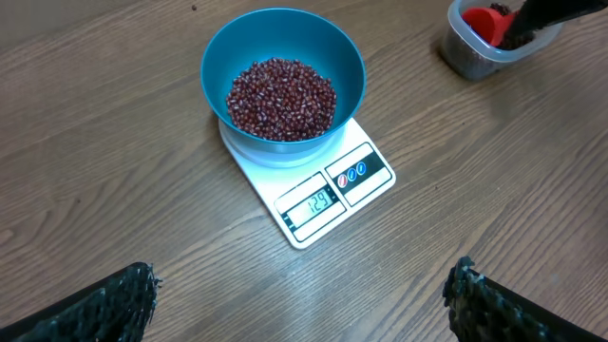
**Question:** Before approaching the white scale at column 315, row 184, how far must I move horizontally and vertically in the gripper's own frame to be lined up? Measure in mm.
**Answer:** The gripper should go 13 millimeters right and 97 millimeters down.

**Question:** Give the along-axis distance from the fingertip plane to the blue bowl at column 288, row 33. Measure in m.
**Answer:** 0.324 meters forward.

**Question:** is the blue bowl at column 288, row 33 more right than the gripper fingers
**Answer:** no

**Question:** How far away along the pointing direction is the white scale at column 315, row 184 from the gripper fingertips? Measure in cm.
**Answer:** 24.3 centimeters from the fingertips.

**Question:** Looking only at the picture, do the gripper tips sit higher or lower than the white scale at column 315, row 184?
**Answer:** The gripper tips are lower in the picture.

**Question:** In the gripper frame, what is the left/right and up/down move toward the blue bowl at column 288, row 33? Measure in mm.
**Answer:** The sideways and vertical offset from the gripper's axis to the blue bowl at column 288, row 33 is 20 millimeters left and 59 millimeters up.

